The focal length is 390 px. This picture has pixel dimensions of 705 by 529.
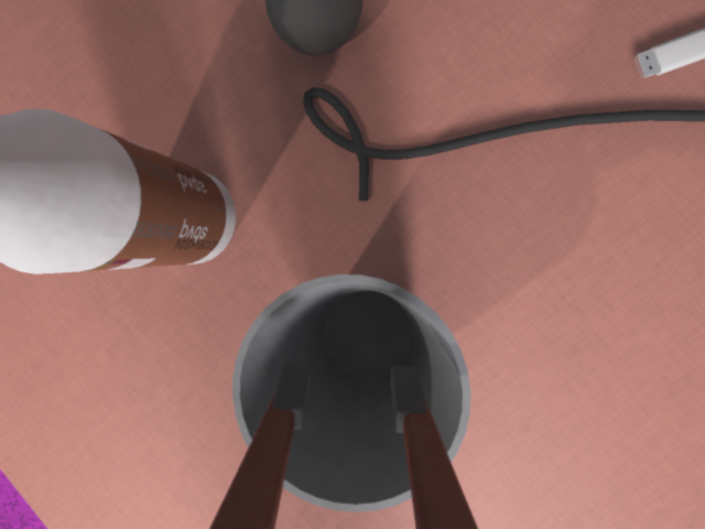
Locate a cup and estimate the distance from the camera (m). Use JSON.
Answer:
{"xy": [350, 386], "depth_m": 0.243}

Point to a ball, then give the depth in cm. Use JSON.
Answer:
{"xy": [314, 23], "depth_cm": 21.2}

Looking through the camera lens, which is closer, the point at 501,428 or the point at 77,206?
the point at 77,206

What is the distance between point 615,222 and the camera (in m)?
0.24

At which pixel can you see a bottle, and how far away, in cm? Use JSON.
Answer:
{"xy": [101, 201], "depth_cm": 14.8}

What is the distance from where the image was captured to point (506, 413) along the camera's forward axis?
252 mm

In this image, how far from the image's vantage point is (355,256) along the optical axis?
0.850 ft

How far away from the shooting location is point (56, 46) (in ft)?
0.91

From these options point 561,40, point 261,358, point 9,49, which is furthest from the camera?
point 9,49

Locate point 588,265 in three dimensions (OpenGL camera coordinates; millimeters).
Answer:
(147, 0, -243)

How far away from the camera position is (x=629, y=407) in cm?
24.4

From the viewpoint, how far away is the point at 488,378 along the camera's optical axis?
0.25m

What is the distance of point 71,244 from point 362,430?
15.3cm

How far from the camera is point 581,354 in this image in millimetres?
246

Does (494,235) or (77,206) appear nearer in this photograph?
(77,206)

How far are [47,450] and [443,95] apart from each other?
0.38m

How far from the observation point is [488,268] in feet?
0.82

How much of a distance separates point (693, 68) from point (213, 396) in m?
0.37

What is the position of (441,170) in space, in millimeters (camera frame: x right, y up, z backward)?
(57, 61, -251)

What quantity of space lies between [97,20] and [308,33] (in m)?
0.17

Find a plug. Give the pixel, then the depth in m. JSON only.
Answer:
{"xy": [672, 54], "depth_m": 0.227}
